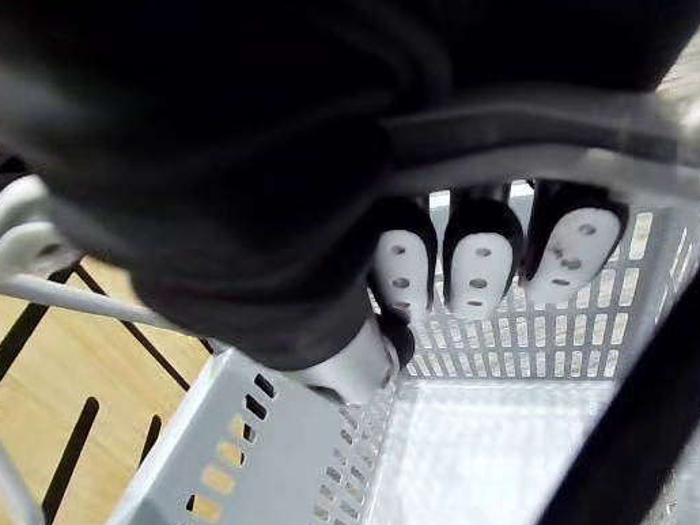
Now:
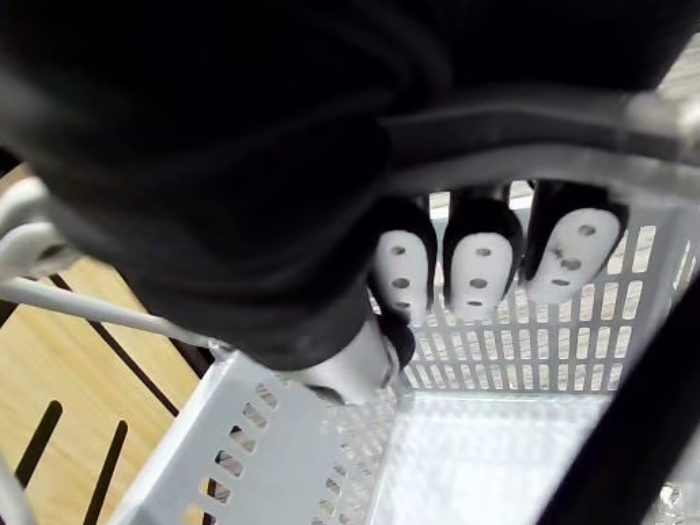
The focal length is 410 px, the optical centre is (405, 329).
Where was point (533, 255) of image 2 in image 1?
on the gripper
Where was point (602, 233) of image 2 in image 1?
on the gripper
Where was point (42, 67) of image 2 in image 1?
on the gripper
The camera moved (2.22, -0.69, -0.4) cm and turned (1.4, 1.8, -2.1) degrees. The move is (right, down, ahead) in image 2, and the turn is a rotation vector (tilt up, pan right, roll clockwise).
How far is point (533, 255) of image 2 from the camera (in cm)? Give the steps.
In image 1: it moves with the camera, so can't triangulate
Depth by eye ≈ 9.7 cm
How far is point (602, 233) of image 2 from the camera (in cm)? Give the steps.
In image 1: it moves with the camera, so can't triangulate
Depth by eye ≈ 8.3 cm
